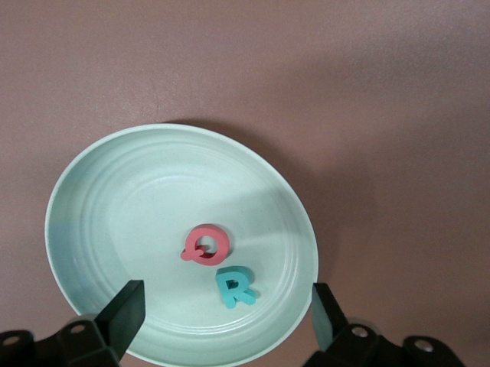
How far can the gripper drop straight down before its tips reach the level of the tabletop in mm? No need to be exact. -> 72
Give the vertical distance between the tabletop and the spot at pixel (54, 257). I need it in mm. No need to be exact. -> 26
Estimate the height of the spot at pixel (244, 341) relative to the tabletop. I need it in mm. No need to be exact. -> 18
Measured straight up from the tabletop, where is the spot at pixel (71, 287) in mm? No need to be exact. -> 24
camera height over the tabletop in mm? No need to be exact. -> 209
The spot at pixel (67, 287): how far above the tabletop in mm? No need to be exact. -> 25
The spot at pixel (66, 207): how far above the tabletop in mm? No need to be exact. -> 18
